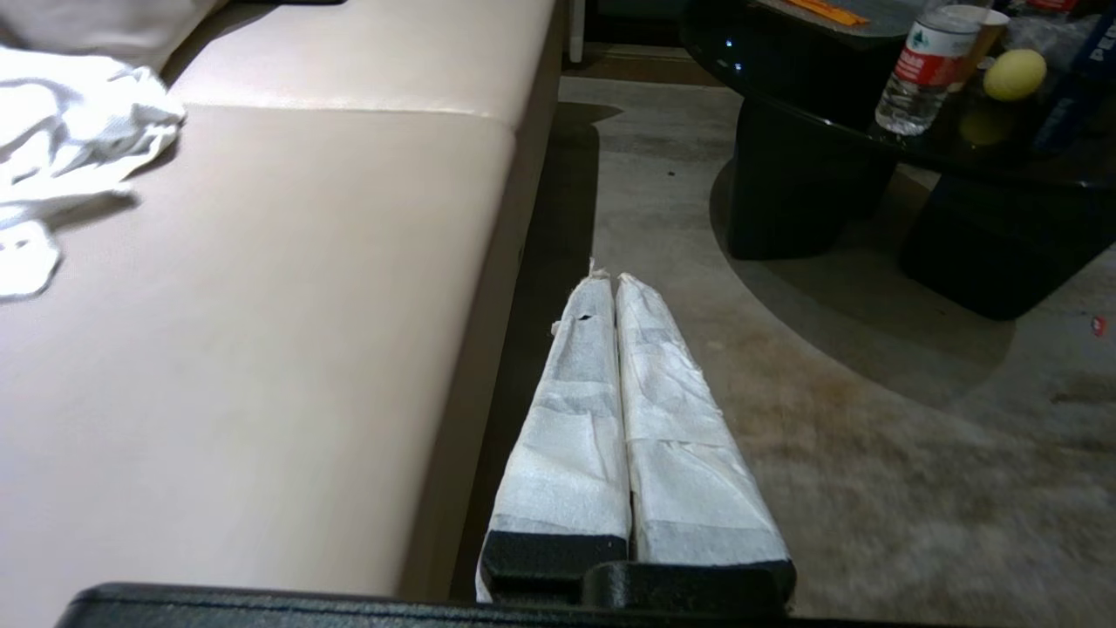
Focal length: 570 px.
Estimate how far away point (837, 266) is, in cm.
119.9
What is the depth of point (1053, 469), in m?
0.856
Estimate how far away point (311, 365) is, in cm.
40.2
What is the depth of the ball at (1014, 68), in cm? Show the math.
Physical size ~ 6.7 cm
Opposite edges: (1014, 49), (1014, 100)
Size in the image = 100 - 49 = 51 px
Distance from the camera = focal length * physical size / size in the image = 570 * 6.7 / 51 = 74.9 cm
